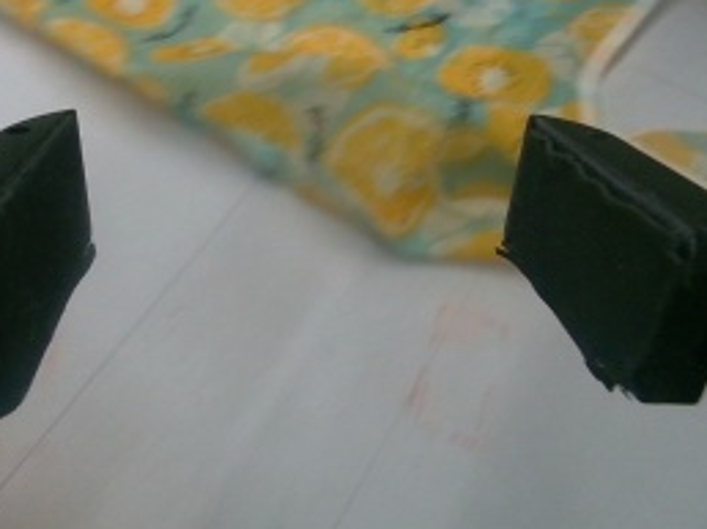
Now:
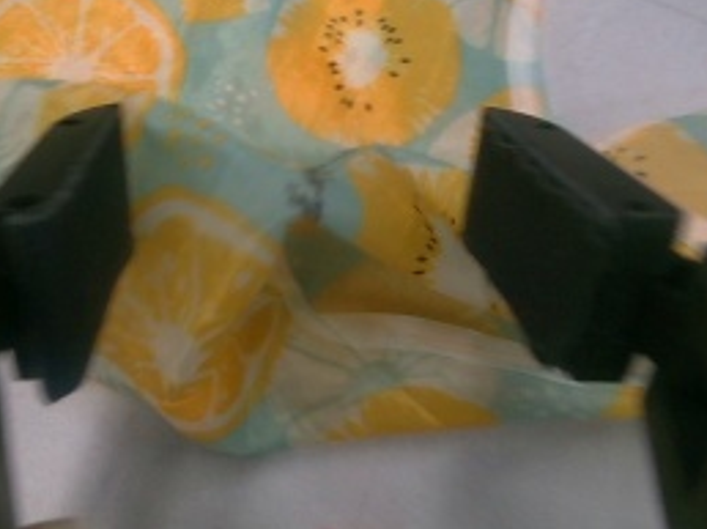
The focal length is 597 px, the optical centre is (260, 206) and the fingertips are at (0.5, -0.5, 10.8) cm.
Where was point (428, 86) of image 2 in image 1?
[530, 93]
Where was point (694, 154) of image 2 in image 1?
[679, 144]
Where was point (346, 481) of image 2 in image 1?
[457, 282]
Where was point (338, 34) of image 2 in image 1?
[480, 69]
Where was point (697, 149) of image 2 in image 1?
[681, 142]
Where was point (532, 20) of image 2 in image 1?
[597, 75]
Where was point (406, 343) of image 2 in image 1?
[495, 214]
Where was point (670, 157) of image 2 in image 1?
[666, 142]
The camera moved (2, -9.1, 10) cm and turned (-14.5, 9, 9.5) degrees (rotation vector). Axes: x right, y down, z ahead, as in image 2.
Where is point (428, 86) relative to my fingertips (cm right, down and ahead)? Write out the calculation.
Match in image 1: (530, 93)
Lens distortion: small
Without the rotation = (530, 93) rotated by (14.5, -9, -9.5) degrees = (407, -102)
Parallax in y = -102 - 86 = -188 px
Pixels from centre = -102 - 206 = -308 px
Depth = (focal length * move down - pixels from centre * move ahead) / parallax = (597 * (-9.1) - (-308) * 10) / (-188) = (-5432.7 - (-3080)) / (-188) = -2352.7 / (-188) = 12.5 cm
Right of the camera = (x - centre x) * depth / focal length = (428 - 260) * 12.5 / 597 = 3.5 cm
Down from the camera = (y - centre y) * depth / focal length = (86 - 206) * 12.5 / 597 = -2.5 cm
Offset = (right, down, depth) - fingertips = (3.5, -2.5, 12.5) - (0.5, -0.5, 10.8) = (3.0, -2.0, 1.7) cm
Between the fingers? no
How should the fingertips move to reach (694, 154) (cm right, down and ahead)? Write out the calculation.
Match in image 1: (679, 144)
Lens distortion: small
Without the rotation = (679, 144) rotated by (14.5, -9, -9.5) degrees = (548, -64)
Parallax in y = -64 - 154 = -218 px
Pixels from centre = -64 - 206 = -270 px
Depth = (focal length * move down - pixels from centre * move ahead) / parallax = (597 * (-9.1) - (-270) * 10) / (-218) = (-5432.7 - (-2700)) / (-218) = -2732.7 / (-218) = 12.5 cm
Right of the camera = (x - centre x) * depth / focal length = (694 - 260) * 12.5 / 597 = 9.1 cm
Down from the camera = (y - centre y) * depth / focal length = (154 - 206) * 12.5 / 597 = -1.1 cm
Offset = (right, down, depth) - fingertips = (9.1, -1.1, 12.5) - (0.5, -0.5, 10.8) = (8.6, -0.6, 1.7) cm
Between the fingers? no
